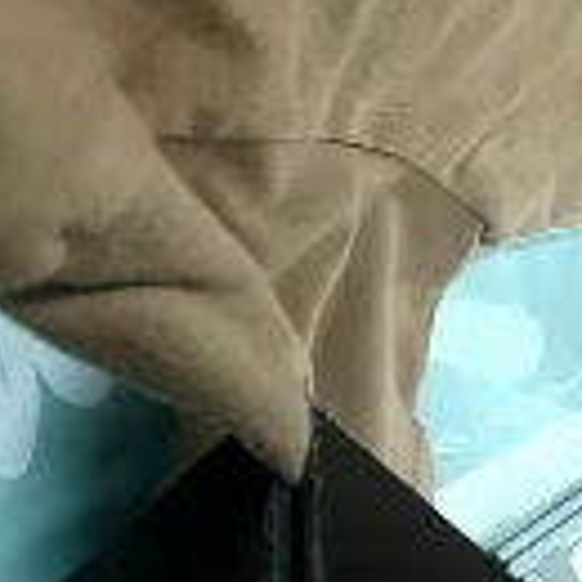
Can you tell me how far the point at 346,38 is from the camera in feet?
0.755

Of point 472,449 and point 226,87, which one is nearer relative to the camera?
point 226,87

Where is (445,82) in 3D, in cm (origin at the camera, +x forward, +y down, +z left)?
(26.5, -5.1, -3.8)

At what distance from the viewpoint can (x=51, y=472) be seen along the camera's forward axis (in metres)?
0.222

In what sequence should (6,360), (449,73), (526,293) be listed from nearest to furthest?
(6,360)
(449,73)
(526,293)

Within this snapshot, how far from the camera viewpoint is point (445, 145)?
27.3cm

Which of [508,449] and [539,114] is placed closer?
[539,114]

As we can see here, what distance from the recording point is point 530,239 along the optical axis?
0.339 metres

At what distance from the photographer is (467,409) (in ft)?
1.190

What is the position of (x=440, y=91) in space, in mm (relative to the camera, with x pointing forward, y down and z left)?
(265, -49, -37)

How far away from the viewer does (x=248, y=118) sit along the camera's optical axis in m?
0.214

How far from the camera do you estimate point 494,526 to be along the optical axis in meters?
0.428

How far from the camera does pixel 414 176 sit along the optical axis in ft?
0.882

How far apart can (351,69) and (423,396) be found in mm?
130

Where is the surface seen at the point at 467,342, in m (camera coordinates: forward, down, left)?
(0.342, 0.016, -0.056)

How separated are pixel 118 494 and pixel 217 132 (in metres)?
0.086

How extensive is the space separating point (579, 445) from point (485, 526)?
0.230 feet

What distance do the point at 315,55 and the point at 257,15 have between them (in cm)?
2.2

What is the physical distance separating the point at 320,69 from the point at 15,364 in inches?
3.43

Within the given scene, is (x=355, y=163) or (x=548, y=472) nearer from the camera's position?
(x=355, y=163)

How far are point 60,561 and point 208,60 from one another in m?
0.112

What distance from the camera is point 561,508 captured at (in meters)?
0.478

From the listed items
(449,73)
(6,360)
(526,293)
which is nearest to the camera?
(6,360)
